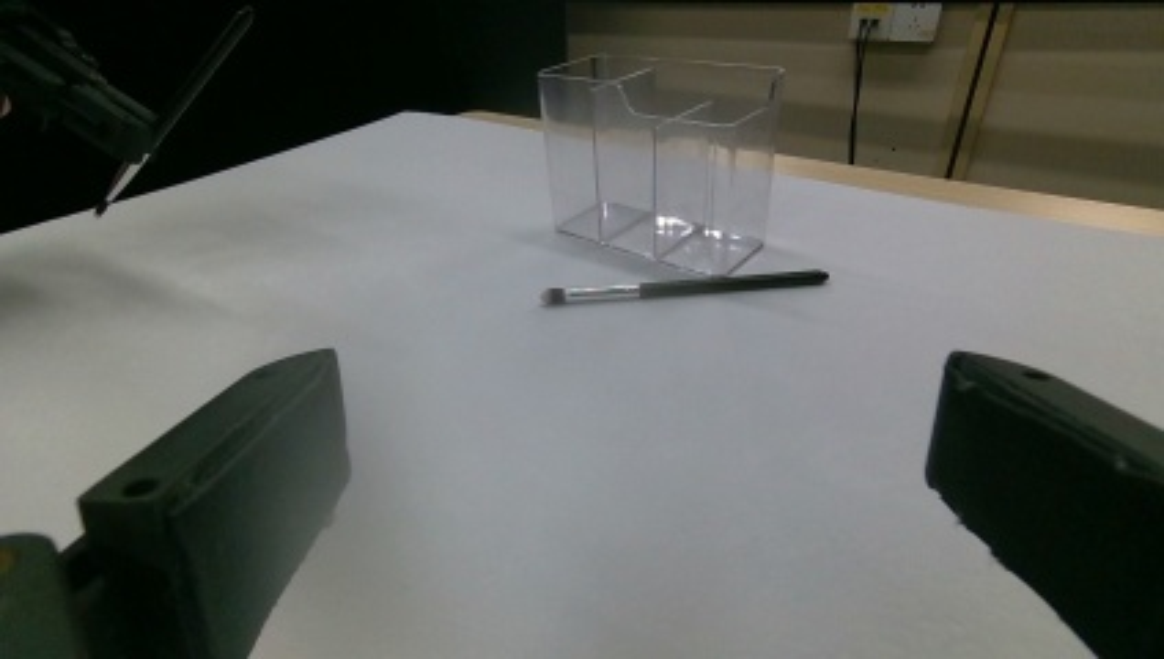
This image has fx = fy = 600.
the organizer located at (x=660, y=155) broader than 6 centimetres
yes
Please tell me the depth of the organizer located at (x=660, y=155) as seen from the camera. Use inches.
~12.3 inches
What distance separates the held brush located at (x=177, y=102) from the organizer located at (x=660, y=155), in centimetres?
~25.7 centimetres
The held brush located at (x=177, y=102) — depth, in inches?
~12.3 inches
